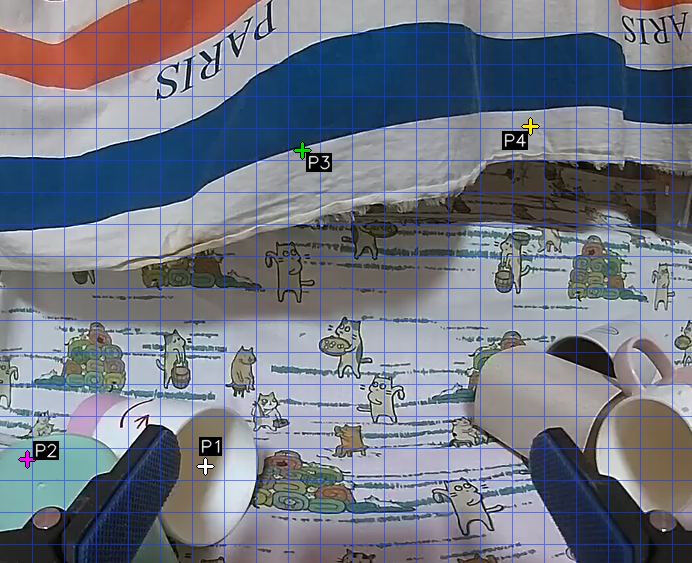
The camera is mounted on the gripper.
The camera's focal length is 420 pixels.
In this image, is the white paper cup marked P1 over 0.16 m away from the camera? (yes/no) yes
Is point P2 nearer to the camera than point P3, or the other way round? point P2
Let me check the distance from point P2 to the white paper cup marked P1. 0.123 m
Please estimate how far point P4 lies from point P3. 0.197 m
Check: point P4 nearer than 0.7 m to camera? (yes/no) yes
